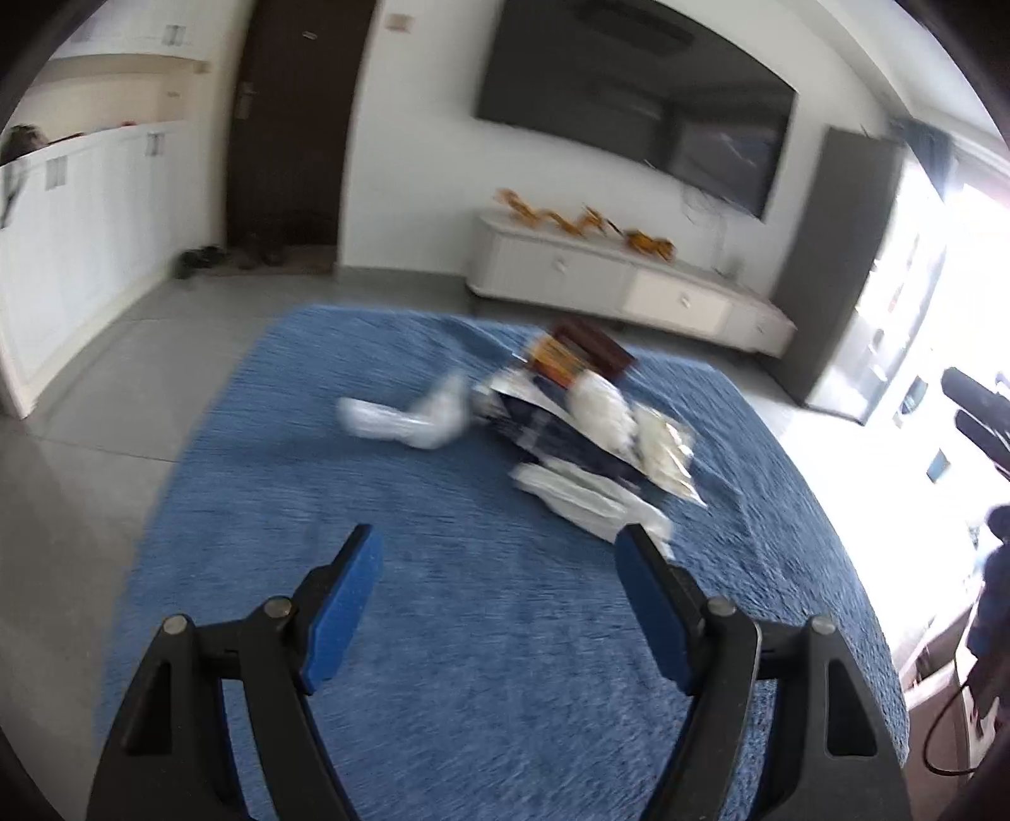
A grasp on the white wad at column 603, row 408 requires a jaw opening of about 6.4 centimeters.
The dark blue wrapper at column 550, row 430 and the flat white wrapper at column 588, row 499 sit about 5.8 centimeters from each other.
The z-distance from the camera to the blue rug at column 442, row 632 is 18.5 centimeters.
